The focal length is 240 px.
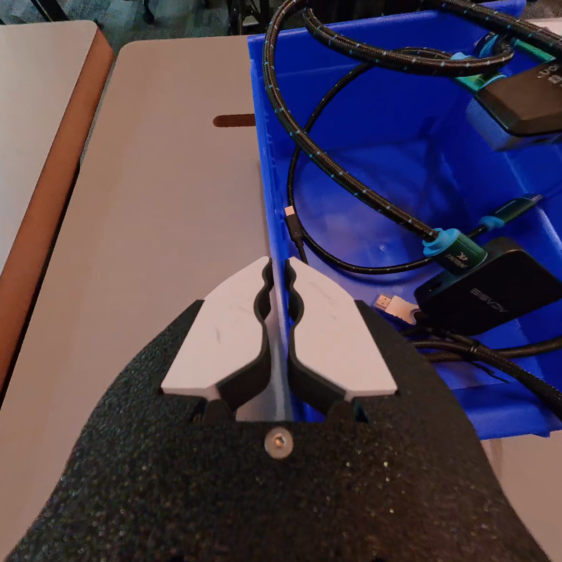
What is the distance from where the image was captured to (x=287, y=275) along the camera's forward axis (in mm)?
123

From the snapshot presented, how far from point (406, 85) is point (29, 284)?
0.408 m

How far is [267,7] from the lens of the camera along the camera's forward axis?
1.329 meters

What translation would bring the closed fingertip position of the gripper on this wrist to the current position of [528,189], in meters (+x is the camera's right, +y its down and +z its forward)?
(0.192, -0.060, 0.040)

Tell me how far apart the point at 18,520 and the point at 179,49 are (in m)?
0.541

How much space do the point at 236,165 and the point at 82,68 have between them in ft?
0.788

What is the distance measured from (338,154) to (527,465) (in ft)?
1.030

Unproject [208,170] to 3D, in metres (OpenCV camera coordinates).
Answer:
(-0.083, -0.127, 0.271)

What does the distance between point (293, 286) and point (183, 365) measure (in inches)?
2.04

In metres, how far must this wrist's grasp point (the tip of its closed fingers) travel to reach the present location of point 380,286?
0.117

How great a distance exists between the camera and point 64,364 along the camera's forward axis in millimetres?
211

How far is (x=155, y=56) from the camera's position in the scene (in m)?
0.338

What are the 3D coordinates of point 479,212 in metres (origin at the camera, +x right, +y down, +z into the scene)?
(0.188, -0.065, 0.224)

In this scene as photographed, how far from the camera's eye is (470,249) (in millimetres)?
125

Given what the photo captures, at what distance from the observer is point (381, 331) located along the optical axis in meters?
0.080

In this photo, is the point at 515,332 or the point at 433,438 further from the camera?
the point at 515,332

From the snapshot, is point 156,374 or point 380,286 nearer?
point 156,374

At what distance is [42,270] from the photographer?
0.245 metres

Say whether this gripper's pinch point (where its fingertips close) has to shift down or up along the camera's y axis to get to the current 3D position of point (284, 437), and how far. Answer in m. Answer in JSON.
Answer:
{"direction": "down", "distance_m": 0.045}

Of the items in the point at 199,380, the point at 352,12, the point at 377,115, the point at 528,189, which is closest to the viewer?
the point at 199,380

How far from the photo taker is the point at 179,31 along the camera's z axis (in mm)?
1530

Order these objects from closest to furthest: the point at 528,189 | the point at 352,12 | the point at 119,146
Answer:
the point at 528,189, the point at 119,146, the point at 352,12

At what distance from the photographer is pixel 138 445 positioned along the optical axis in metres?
0.052

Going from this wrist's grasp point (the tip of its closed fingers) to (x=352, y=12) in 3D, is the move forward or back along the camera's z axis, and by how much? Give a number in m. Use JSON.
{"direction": "forward", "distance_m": 0.409}

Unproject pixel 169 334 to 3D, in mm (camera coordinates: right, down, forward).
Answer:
(-37, 18, 79)

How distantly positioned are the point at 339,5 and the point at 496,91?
0.686m

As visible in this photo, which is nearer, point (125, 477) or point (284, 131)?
point (125, 477)
